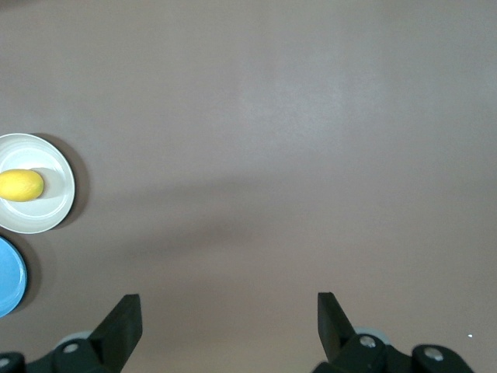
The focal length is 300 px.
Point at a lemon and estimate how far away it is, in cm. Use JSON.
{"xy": [20, 185], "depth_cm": 53.8}
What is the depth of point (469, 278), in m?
0.609
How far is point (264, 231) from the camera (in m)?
0.605
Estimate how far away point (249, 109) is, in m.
0.576
